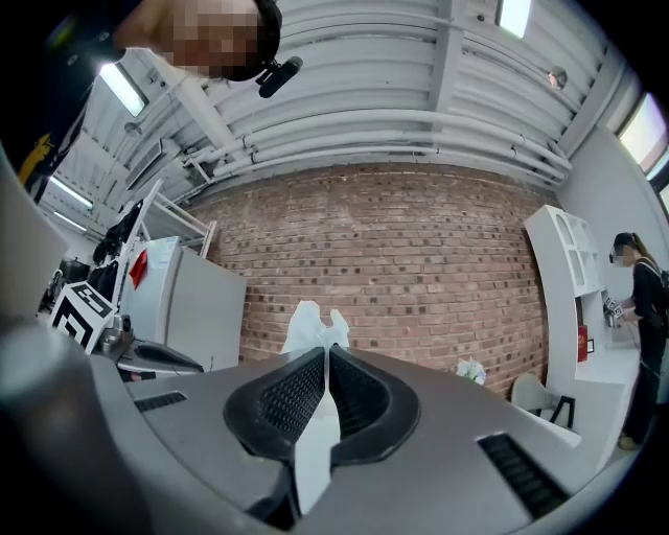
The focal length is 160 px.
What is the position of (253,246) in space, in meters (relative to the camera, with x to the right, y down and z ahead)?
(-0.597, -0.162, 1.110)

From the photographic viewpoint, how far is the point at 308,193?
46.13 inches

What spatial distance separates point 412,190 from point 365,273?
2.404 ft

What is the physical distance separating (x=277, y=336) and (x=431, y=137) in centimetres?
174.1

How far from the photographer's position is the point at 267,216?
46.26 inches

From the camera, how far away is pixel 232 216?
126.4 centimetres

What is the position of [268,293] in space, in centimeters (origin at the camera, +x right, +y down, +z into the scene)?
(-42.0, 16.6, 97.5)

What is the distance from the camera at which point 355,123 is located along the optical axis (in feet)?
2.86

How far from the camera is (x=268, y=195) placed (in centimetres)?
125.1

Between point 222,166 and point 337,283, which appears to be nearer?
point 337,283

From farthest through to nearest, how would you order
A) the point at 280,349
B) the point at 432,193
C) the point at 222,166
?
the point at 222,166 > the point at 432,193 > the point at 280,349

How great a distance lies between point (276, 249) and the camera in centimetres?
106.3

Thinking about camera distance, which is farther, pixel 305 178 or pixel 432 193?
pixel 305 178

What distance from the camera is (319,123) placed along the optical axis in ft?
2.77

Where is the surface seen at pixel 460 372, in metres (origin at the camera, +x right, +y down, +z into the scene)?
(0.575, 0.474, 0.519)

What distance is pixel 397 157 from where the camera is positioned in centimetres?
112.4

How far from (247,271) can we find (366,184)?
43.07 inches

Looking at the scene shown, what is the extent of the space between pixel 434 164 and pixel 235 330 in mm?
1940

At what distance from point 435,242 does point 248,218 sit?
1.42 m

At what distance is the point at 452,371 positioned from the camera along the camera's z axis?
653 millimetres

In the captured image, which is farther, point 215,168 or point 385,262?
point 215,168

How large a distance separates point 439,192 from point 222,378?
1407 mm

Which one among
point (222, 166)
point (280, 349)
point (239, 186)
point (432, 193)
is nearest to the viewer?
point (280, 349)
